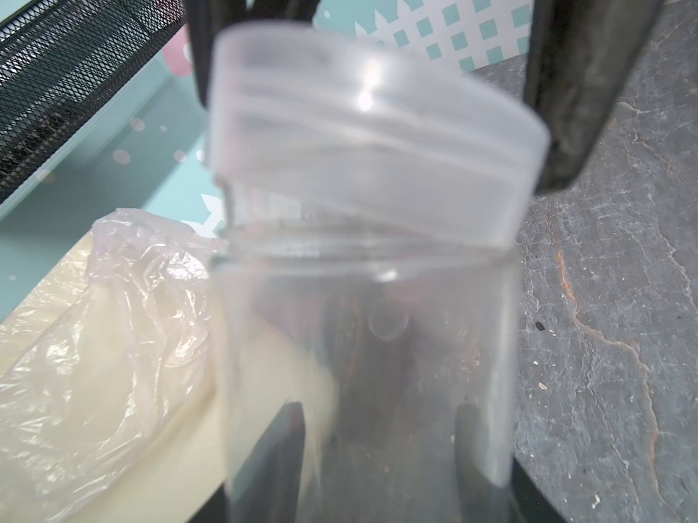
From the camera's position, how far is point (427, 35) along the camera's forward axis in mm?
603

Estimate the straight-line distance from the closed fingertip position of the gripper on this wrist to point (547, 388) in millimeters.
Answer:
220

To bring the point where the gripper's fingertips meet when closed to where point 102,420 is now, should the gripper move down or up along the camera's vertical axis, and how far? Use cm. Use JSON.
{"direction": "down", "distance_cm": 2.5}

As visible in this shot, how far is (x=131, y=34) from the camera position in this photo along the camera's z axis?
47.6cm

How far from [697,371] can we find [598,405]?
0.226 ft

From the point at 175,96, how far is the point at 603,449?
0.744m

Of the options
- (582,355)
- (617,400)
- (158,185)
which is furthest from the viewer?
(158,185)

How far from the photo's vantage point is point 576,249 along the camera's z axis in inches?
10.88

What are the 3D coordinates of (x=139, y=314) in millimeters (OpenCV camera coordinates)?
(-110, 26, 170)

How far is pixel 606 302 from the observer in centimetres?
23.9

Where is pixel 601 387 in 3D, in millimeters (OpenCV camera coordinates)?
(202, 94, 215)

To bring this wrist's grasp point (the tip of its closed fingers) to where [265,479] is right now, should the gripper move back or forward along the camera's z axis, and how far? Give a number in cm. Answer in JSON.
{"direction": "back", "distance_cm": 3.3}

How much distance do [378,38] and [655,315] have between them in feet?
2.339

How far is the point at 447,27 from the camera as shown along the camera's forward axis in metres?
0.571

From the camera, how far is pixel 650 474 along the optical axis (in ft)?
0.587

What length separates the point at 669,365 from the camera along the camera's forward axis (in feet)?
0.644

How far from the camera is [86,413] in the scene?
15.6 cm

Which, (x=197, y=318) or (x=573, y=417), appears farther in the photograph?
(x=573, y=417)

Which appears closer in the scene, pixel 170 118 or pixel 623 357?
pixel 623 357

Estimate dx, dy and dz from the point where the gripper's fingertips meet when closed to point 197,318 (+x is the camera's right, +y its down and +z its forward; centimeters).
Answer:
(-9.6, -1.8, 8.2)

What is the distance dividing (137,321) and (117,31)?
516 millimetres

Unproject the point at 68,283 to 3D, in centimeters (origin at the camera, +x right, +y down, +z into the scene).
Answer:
(-27.2, 2.0, 31.8)

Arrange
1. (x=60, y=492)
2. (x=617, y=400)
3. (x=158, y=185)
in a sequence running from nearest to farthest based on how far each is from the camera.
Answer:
1. (x=60, y=492)
2. (x=617, y=400)
3. (x=158, y=185)

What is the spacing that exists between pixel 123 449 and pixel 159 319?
0.062 meters

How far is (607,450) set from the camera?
197mm

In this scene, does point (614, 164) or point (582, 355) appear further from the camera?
point (614, 164)

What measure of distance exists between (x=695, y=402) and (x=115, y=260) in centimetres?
37.9
